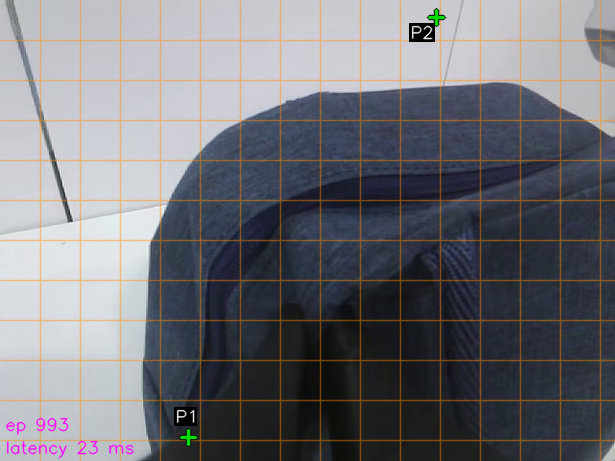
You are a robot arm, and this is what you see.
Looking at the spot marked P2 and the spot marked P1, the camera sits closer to the spot marked P1.
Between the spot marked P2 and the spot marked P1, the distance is 18 inches.
